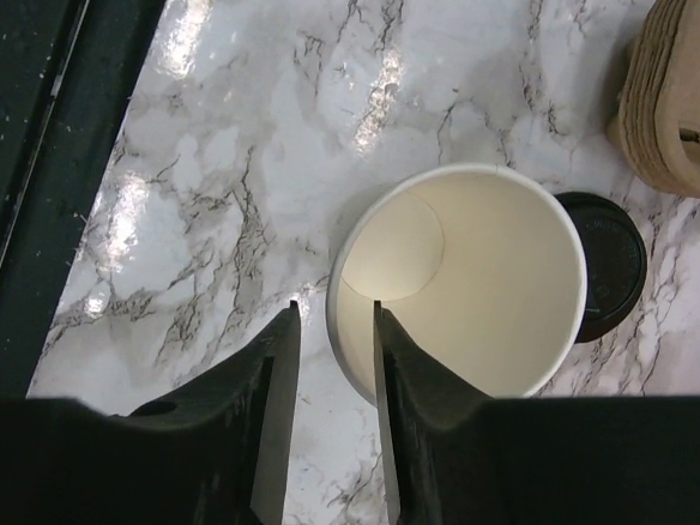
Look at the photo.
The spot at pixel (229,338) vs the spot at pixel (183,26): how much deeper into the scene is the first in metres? Roughly 0.035m.
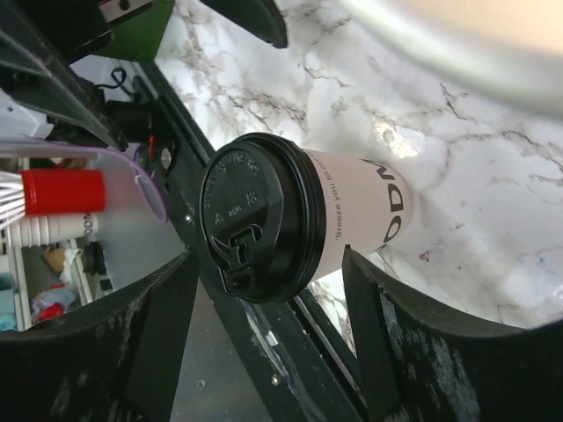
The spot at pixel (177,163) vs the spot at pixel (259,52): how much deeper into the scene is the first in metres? Roughly 0.157m.
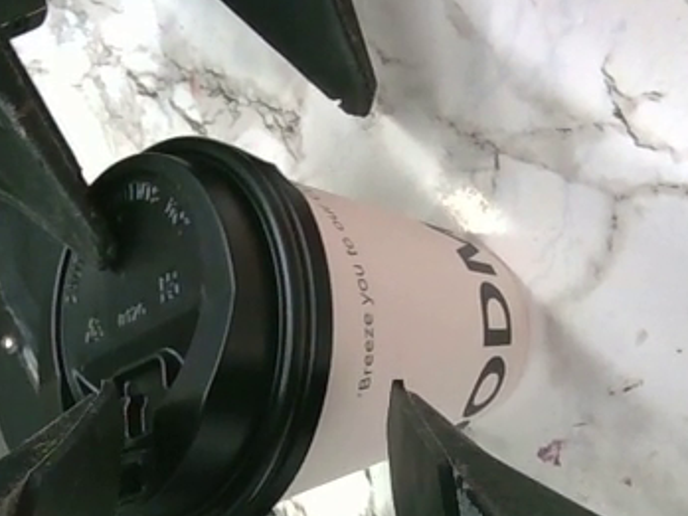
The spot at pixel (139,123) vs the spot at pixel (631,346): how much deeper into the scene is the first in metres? Roughly 0.158m.
